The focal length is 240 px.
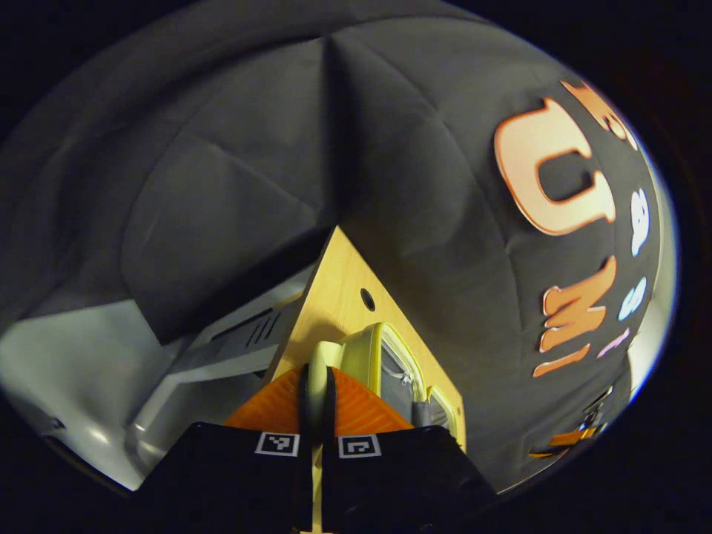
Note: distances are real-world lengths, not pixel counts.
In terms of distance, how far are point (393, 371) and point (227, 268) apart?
1.608ft

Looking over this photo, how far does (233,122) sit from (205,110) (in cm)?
6.5

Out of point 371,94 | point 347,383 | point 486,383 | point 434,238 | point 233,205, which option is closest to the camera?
point 347,383

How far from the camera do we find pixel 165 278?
1.572 ft

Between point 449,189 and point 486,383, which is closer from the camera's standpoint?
point 449,189

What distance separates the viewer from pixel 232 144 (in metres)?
0.339

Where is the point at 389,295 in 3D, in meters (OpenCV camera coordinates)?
(0.104, 0.097, 0.711)

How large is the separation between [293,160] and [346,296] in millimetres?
333

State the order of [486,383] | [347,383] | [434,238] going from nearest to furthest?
[347,383], [434,238], [486,383]

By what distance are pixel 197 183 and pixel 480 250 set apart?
64.9 cm

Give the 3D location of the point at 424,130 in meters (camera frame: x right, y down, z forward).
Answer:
(0.145, -0.298, 0.378)

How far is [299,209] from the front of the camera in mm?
531

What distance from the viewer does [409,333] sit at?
2.317 feet

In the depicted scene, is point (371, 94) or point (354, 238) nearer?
point (371, 94)

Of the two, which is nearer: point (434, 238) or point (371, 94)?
point (371, 94)

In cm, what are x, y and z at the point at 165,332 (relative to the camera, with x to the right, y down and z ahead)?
(-69.3, 28.1, 63.8)

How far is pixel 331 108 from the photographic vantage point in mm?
358

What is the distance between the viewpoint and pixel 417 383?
14.46 inches

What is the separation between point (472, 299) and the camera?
616 mm

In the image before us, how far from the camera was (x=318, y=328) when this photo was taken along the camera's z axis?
331mm

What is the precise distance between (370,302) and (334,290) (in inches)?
5.83

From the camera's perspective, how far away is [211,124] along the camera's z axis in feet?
0.925

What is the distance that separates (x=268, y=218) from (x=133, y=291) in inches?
19.32
